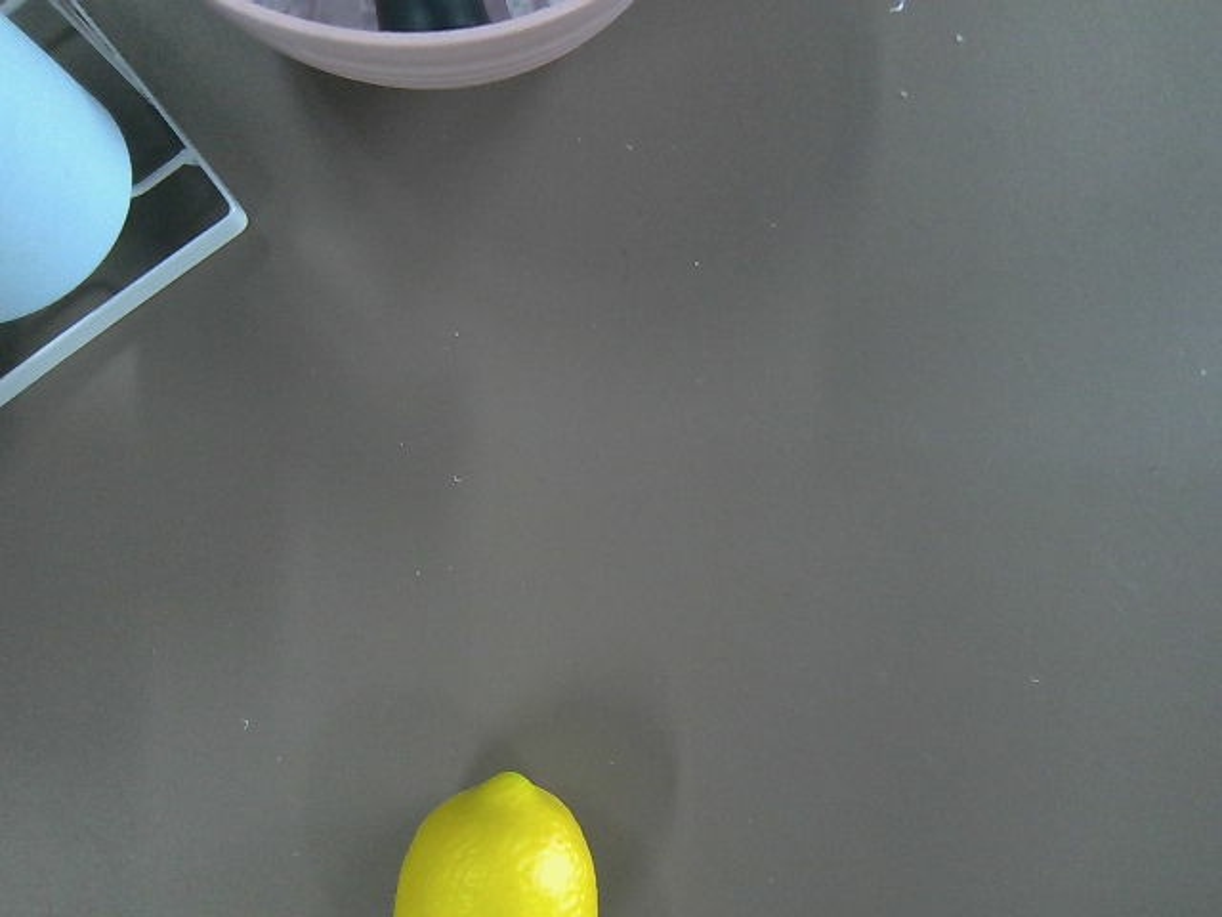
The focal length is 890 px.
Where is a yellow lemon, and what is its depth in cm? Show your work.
Location: (499, 851)
Endpoints: (411, 844), (587, 844)
Apparent size = 587 - 411 = 176 px
True size ≈ 5.6 cm
Depth = focal length * true size / apparent size = 890 * 5.6 / 176 = 28.3 cm
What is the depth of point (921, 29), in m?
0.336
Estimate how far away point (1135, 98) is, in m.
0.344
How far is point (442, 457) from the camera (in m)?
0.317
